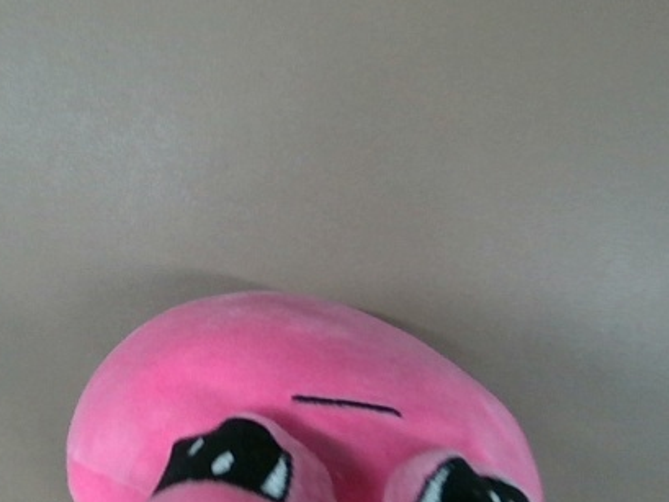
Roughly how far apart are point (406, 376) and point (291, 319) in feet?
0.14

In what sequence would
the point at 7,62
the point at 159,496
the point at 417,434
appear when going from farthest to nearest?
the point at 7,62
the point at 417,434
the point at 159,496

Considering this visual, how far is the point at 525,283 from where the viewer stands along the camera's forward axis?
1.059 feet

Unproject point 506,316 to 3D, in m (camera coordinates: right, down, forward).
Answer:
(0.086, 0.033, 0.322)

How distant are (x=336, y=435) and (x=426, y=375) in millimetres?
38

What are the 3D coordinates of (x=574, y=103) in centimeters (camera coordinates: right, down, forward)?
(11.6, -7.1, 32.1)

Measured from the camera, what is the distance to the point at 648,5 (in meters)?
0.32

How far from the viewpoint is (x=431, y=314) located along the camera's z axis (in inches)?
12.58

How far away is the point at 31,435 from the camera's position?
306 millimetres

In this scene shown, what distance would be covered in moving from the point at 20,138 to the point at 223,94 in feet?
0.33

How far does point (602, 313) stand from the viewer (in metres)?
0.33

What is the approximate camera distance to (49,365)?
30.6 cm

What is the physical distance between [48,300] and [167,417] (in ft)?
0.46

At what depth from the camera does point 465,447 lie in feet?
0.61

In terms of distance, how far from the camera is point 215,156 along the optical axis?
309mm

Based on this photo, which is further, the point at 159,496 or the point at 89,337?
the point at 89,337

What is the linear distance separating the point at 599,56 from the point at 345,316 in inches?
7.66

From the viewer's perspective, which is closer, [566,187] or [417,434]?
[417,434]

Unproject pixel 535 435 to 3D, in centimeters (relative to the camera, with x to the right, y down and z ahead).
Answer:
(10.4, 9.6, 32.6)

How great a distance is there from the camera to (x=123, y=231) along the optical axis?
30.6 centimetres

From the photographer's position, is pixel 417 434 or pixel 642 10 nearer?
pixel 417 434

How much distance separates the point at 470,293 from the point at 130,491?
0.19 meters

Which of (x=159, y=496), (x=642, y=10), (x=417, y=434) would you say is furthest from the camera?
(x=642, y=10)
